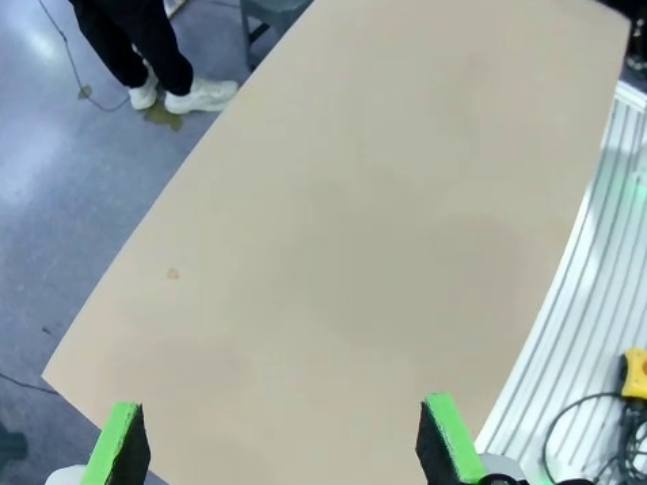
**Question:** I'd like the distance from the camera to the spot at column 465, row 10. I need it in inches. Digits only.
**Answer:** 34.5

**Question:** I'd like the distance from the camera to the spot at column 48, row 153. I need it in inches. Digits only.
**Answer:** 76.6

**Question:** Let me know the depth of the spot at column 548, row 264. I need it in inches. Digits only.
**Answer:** 26.7

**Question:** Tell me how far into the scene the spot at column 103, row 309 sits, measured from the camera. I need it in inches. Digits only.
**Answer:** 27.8

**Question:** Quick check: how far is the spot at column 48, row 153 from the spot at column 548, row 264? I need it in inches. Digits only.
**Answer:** 80.9

